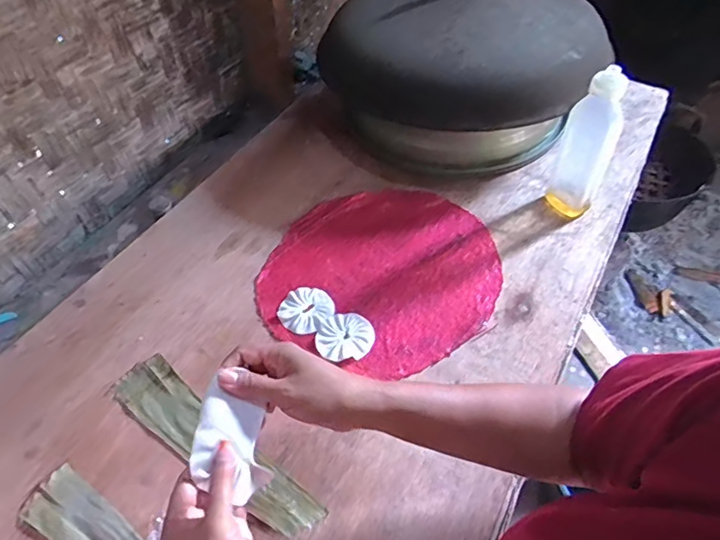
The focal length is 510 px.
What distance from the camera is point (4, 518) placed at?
1.757ft

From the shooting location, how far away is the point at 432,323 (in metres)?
0.683

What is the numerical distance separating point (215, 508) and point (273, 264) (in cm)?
43.8

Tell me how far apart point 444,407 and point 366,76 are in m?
0.584

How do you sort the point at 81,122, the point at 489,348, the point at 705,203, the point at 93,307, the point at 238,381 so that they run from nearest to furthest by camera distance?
the point at 238,381 → the point at 489,348 → the point at 93,307 → the point at 81,122 → the point at 705,203

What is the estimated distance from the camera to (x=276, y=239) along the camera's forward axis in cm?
80.3

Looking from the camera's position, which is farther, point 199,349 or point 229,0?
point 229,0

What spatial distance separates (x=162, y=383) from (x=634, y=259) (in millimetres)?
1776

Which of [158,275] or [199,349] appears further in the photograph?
[158,275]

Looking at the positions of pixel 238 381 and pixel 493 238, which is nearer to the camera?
pixel 238 381

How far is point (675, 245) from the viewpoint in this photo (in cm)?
189.4

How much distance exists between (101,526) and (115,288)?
0.329m

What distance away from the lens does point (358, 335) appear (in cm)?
67.3

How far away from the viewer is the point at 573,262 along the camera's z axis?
2.415 ft

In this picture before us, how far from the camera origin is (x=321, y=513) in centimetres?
53.3

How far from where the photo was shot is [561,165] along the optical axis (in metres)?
0.794

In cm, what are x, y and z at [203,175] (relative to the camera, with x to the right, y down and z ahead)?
(-31.4, -19.0, 103.1)

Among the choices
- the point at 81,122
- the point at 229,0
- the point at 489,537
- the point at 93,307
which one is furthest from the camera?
the point at 229,0

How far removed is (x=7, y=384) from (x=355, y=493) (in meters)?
0.458

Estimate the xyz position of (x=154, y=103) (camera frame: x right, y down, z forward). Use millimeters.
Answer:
(-381, -310, 954)

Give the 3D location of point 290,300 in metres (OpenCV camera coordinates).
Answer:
(-0.097, 0.042, 0.714)

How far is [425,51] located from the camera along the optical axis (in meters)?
0.789

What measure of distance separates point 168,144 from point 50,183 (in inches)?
9.54
